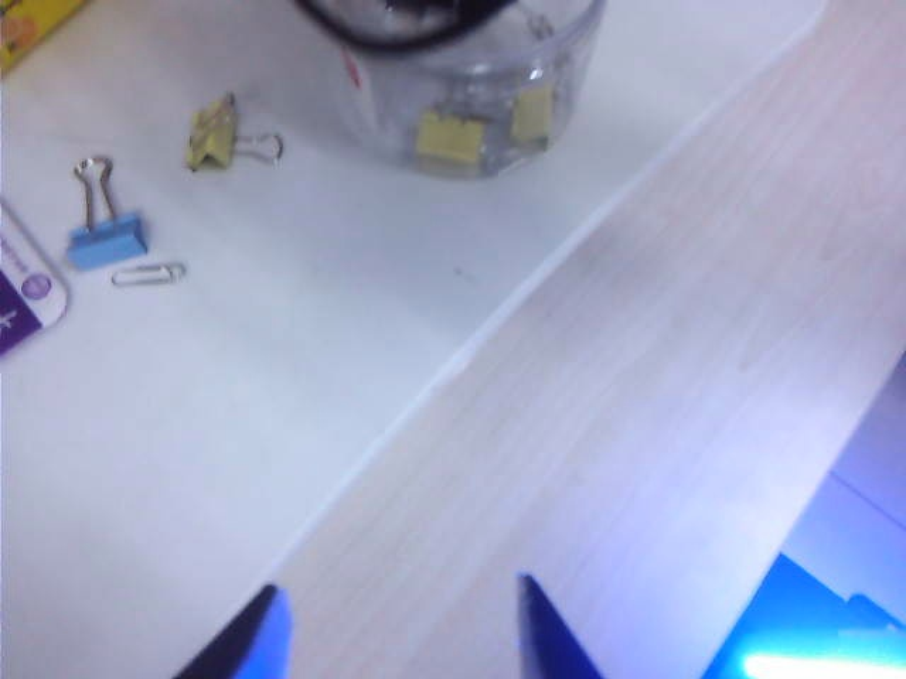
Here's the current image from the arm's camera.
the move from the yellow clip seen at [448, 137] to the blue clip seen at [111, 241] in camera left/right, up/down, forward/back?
left 5.0 inches, then down 1.8 inches, then back 0.9 inches

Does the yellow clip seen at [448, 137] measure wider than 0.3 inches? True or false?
true

